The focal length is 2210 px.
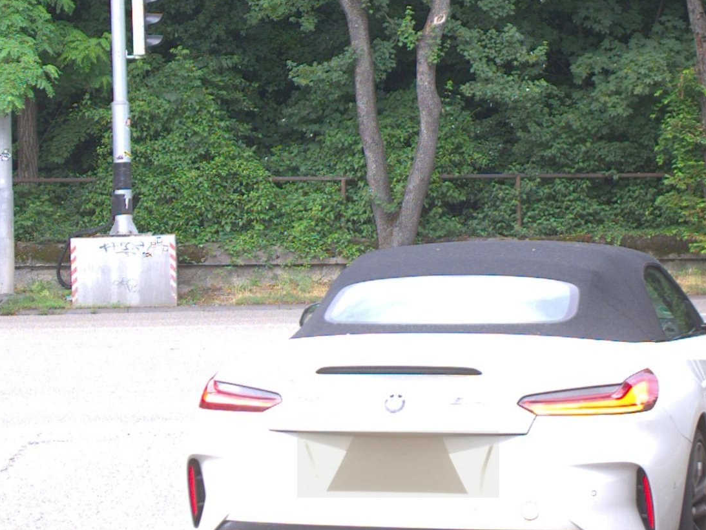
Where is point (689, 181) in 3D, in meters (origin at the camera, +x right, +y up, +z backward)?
(4.61, 1.13, -30.54)

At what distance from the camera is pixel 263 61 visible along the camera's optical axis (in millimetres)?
34450

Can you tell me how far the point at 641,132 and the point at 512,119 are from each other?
191 centimetres

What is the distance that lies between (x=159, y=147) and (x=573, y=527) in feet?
81.4

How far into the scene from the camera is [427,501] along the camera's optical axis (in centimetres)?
744

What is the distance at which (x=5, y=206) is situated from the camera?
3153 centimetres

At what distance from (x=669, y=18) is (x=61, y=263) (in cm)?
1019

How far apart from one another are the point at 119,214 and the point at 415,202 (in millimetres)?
4250

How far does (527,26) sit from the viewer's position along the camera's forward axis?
3247 centimetres

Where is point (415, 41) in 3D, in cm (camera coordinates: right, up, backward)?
(88, 316, -3168)

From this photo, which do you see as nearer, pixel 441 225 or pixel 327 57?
pixel 441 225

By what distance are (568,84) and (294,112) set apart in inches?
172

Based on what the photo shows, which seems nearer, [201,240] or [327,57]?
[201,240]

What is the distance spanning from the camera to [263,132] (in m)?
33.3

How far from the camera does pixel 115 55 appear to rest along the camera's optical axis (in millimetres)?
31308

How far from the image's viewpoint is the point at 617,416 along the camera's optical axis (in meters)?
7.38

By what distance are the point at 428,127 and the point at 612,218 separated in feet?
9.79

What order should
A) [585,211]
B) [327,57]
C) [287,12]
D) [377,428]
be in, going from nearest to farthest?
[377,428], [287,12], [585,211], [327,57]

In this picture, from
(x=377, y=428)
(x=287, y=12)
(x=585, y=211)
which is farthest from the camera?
(x=585, y=211)

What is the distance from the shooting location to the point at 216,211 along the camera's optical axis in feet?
104

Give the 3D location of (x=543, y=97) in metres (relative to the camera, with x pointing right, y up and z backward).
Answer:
(2.65, 2.31, -30.83)

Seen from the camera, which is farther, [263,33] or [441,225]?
[263,33]

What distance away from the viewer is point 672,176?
105 ft
